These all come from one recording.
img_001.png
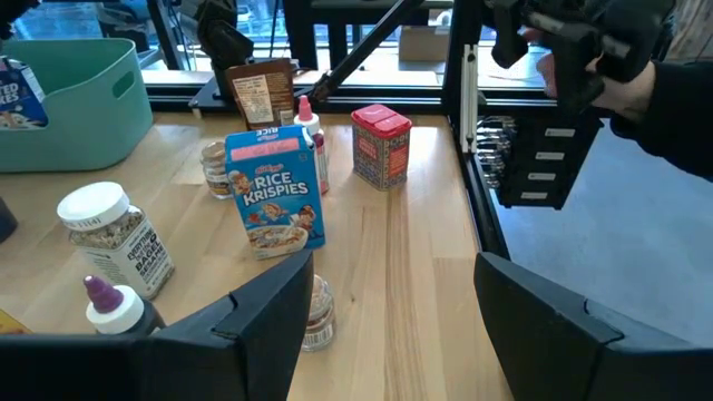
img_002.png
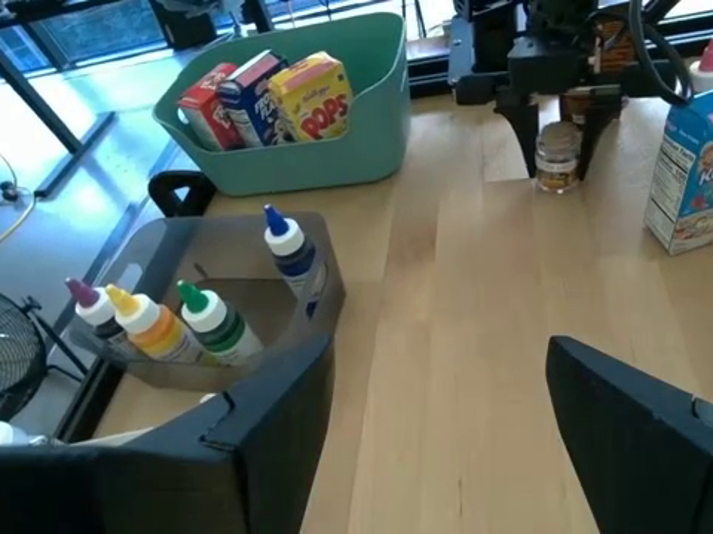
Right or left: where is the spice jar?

right

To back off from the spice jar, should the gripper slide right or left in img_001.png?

right

